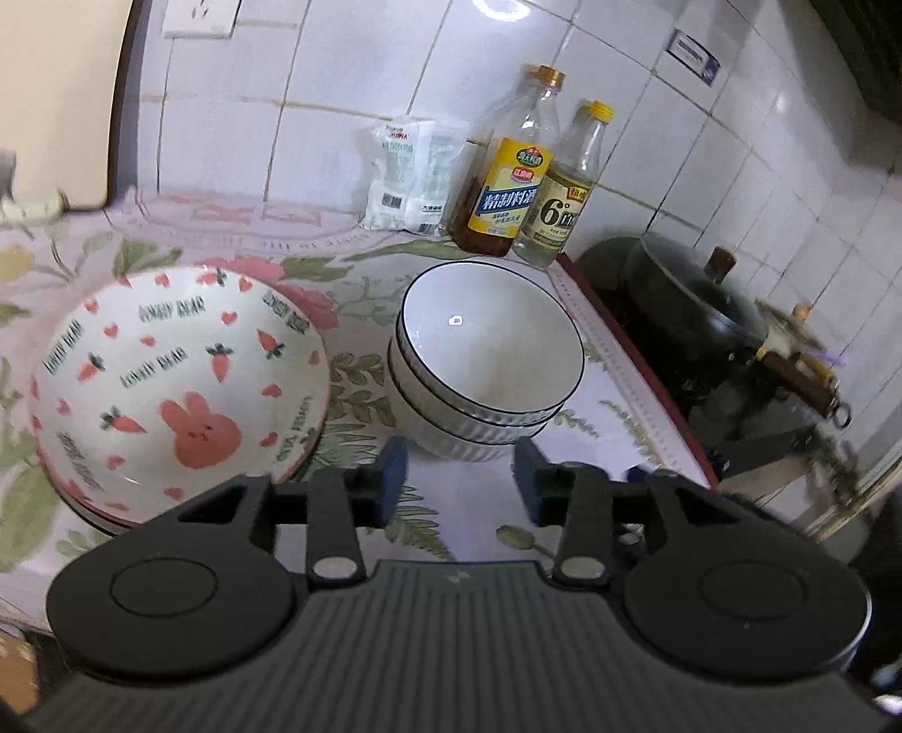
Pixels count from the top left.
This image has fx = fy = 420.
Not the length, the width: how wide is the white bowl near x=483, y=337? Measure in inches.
Approx. 4.7 inches.
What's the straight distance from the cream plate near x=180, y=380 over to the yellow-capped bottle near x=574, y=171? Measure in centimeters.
Approx. 50.2 centimeters.
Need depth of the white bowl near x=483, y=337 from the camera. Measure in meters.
Approx. 0.279 meters.
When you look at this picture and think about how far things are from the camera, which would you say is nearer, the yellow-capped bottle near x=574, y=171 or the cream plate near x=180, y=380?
The cream plate.
